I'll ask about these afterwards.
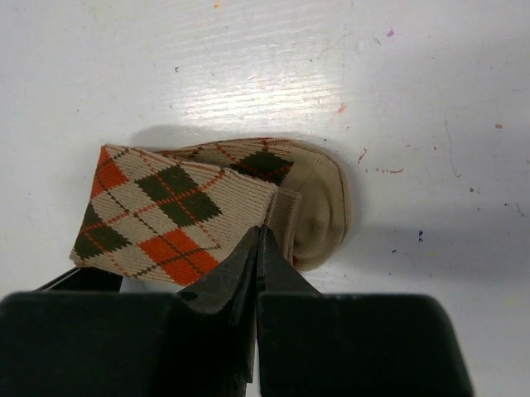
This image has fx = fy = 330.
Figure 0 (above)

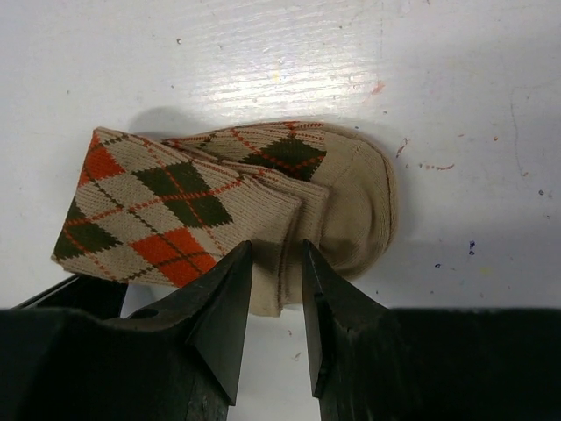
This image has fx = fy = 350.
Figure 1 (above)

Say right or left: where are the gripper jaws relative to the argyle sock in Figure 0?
right
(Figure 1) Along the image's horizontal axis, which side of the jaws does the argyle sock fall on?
left
